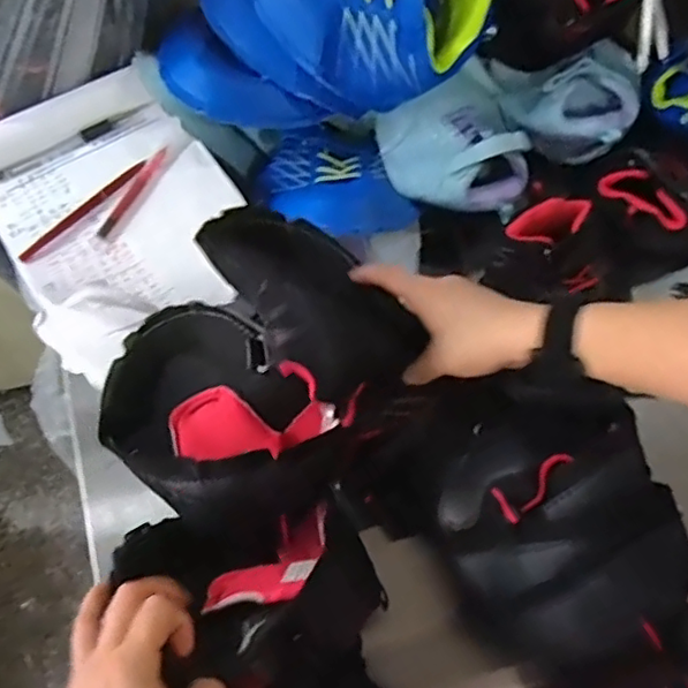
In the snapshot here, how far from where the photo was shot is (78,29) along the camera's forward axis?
61.5cm

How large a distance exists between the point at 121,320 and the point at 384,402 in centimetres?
22.6

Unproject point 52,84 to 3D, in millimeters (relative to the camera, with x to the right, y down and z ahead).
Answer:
(-264, -233, 639)

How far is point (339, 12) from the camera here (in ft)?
2.023

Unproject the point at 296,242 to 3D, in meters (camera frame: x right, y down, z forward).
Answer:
(-0.036, -0.077, 0.533)

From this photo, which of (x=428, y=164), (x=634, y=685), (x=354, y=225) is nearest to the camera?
(x=634, y=685)

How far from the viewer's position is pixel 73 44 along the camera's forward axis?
622 millimetres

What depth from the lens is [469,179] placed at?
2.159 feet

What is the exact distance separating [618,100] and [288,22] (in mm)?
349

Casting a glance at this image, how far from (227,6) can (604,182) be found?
0.387 meters

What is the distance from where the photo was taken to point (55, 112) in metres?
0.645

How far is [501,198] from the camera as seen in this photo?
0.669 m

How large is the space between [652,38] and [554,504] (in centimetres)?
44.0

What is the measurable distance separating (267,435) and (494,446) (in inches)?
6.65

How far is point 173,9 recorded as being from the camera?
68.2 cm

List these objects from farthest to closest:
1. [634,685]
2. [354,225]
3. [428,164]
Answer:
[428,164]
[354,225]
[634,685]

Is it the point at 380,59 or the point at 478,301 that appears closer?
the point at 478,301

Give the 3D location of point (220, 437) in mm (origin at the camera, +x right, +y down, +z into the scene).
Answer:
(-89, 68, 490)

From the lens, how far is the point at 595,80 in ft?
2.385

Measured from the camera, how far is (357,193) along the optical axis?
63.6 centimetres

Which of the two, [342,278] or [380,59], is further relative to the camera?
[380,59]

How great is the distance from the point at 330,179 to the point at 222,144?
4.54 inches

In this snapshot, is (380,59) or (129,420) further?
(380,59)
